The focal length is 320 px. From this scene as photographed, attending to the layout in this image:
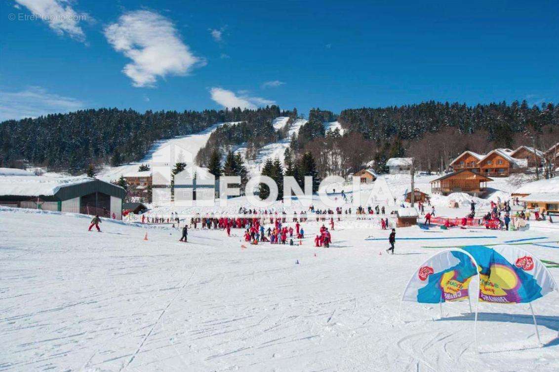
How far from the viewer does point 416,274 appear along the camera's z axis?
6469 millimetres

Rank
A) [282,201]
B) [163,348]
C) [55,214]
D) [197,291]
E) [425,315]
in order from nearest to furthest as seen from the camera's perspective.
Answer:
1. [163,348]
2. [425,315]
3. [197,291]
4. [55,214]
5. [282,201]

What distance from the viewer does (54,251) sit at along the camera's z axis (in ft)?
39.4

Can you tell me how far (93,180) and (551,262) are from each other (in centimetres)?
3097

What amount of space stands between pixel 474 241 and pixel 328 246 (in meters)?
7.97

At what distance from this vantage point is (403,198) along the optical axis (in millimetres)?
43594

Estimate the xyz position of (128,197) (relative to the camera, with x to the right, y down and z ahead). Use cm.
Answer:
(-2613, 205, 5588)

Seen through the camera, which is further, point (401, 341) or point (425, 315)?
point (425, 315)

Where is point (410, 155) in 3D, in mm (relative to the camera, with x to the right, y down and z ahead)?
(28408, -6634, 70125)

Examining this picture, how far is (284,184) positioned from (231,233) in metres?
27.0

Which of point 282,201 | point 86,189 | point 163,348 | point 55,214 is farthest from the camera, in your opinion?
point 282,201

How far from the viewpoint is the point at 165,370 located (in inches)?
186

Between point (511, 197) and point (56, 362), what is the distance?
42.5 m

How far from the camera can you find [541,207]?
2667cm

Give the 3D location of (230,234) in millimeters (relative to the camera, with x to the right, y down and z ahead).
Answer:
(-3553, 3571, 23641)

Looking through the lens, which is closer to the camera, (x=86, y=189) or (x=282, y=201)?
(x=86, y=189)

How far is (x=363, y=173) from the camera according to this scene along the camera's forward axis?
61.6 meters

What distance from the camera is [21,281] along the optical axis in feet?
27.6

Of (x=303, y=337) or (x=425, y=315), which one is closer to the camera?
(x=303, y=337)

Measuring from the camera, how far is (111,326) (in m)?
6.15

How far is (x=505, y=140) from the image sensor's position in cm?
7294

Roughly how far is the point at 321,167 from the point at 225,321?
6285 cm

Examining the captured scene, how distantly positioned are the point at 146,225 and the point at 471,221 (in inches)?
983
